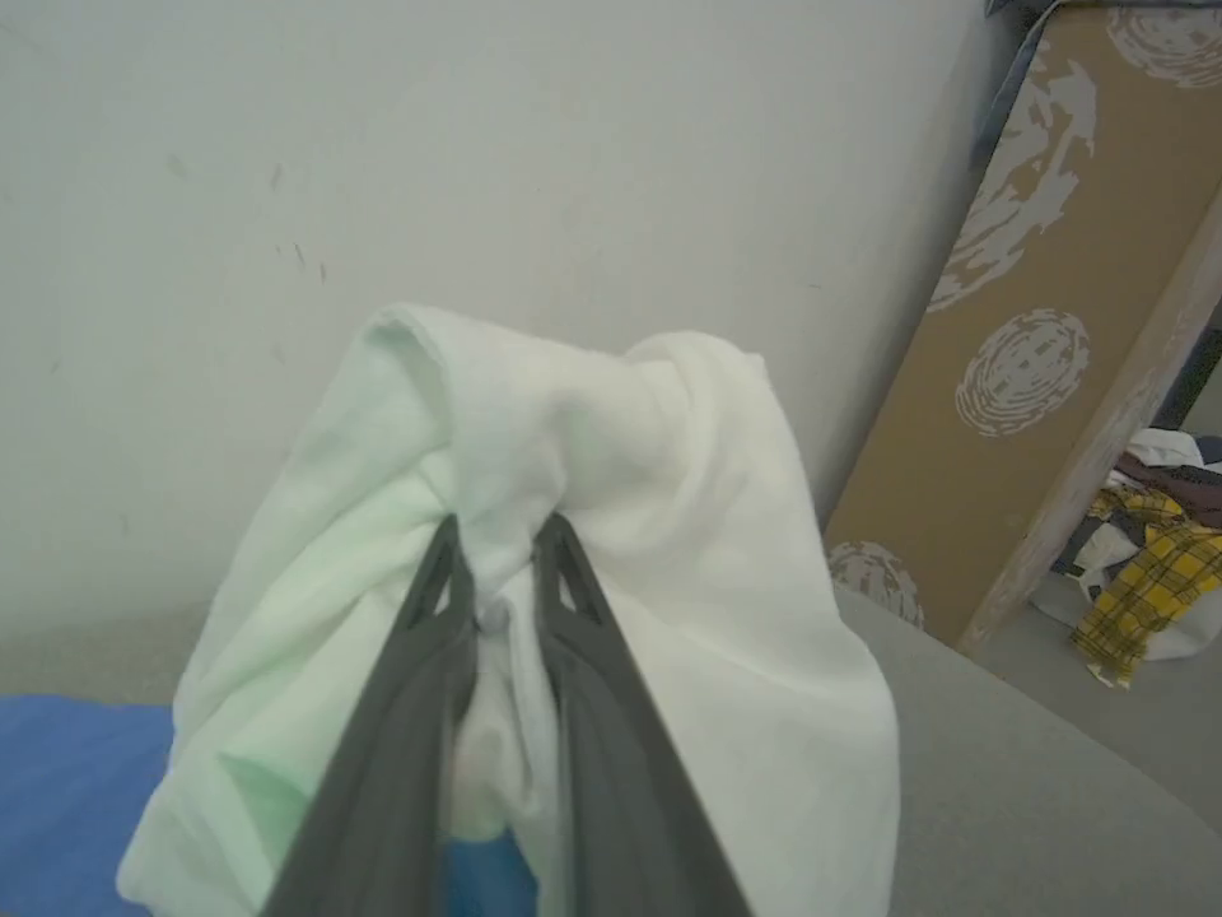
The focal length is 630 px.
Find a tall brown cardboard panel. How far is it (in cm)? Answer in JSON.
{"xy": [1091, 293], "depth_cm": 77.6}
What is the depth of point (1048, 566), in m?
1.17
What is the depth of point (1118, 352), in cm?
75.9
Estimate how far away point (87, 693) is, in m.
0.32
